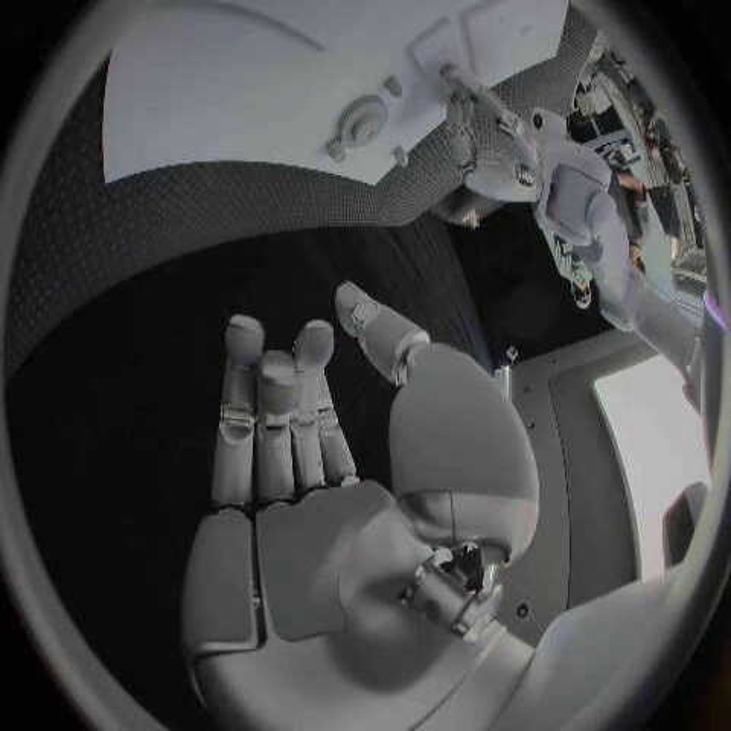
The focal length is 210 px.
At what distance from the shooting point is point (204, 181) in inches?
5.28

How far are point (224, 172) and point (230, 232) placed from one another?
9.6 cm

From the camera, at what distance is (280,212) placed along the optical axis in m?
0.27

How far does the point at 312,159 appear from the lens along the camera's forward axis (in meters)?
0.20

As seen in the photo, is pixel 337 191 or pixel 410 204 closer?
pixel 337 191

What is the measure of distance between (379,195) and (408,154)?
0.405ft

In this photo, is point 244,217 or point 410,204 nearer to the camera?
point 244,217

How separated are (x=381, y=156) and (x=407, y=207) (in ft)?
1.18

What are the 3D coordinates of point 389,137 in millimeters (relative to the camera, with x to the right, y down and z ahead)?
(43, -265, 229)

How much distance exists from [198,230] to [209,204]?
35mm

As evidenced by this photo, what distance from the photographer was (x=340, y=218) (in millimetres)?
415

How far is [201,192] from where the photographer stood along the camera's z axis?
142mm

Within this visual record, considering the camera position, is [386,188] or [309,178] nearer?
[309,178]

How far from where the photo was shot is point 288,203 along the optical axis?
260mm

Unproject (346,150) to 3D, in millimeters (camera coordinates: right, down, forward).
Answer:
(-18, -230, 218)

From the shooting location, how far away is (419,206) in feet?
2.05

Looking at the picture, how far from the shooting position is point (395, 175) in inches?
13.88
